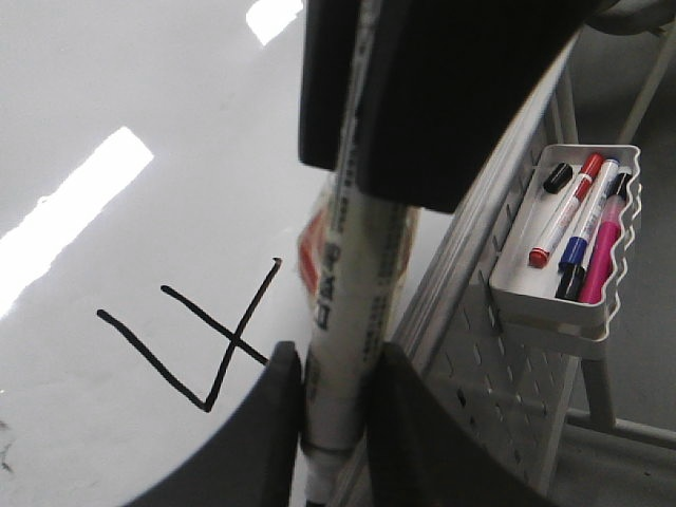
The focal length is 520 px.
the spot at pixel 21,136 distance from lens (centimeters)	21.8
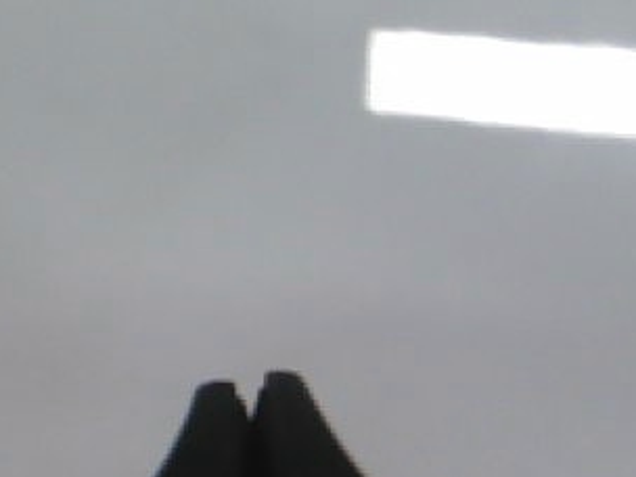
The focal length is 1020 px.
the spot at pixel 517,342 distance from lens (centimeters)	21.7
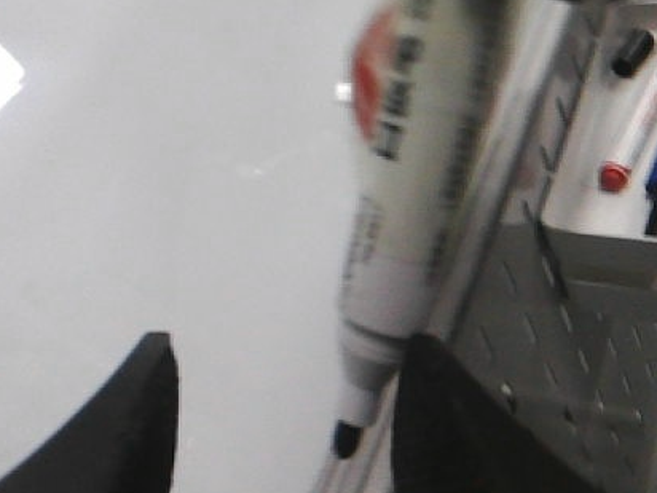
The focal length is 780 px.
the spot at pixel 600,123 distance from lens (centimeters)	49.5
